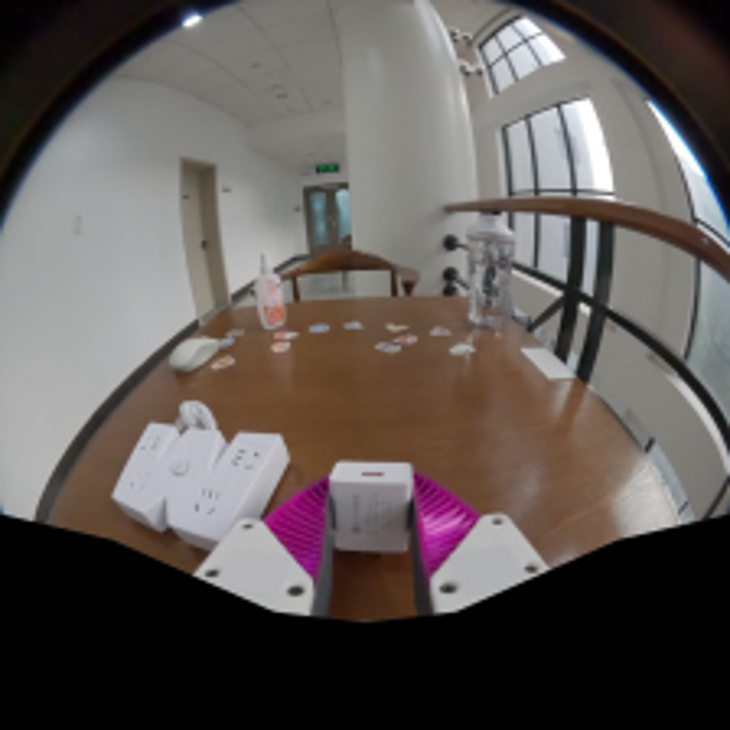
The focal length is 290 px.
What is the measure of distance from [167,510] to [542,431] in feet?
1.143

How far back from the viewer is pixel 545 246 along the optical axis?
422.6 centimetres

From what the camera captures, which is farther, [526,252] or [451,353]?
[526,252]

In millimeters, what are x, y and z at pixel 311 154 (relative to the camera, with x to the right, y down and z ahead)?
(-1211, -4663, 4990)

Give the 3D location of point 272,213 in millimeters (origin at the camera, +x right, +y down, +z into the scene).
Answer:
(-1940, -3128, 5106)

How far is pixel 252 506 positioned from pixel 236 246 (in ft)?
14.599

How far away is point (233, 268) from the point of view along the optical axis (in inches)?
145.55

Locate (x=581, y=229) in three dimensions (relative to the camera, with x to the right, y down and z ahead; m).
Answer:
(0.468, -0.291, 0.424)

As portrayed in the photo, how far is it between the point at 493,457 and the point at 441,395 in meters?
0.108

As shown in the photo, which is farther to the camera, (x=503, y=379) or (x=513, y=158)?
(x=513, y=158)

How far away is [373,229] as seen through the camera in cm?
153.2

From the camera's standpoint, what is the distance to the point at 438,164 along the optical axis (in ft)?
4.112

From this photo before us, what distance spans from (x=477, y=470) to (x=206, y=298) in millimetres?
3889

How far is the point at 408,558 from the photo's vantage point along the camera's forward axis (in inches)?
6.21

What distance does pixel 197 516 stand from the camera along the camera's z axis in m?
0.149

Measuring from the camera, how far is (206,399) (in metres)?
0.338

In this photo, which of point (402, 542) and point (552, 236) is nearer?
point (402, 542)

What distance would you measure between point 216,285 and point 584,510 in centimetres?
413.3

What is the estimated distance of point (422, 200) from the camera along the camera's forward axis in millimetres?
1346

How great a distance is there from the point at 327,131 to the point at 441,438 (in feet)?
18.039

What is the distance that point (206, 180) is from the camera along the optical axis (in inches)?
108.72

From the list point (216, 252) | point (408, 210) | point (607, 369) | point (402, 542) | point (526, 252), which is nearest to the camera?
point (402, 542)

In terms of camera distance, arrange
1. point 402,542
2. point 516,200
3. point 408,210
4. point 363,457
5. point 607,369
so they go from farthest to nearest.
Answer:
point 607,369 > point 408,210 > point 516,200 > point 363,457 > point 402,542
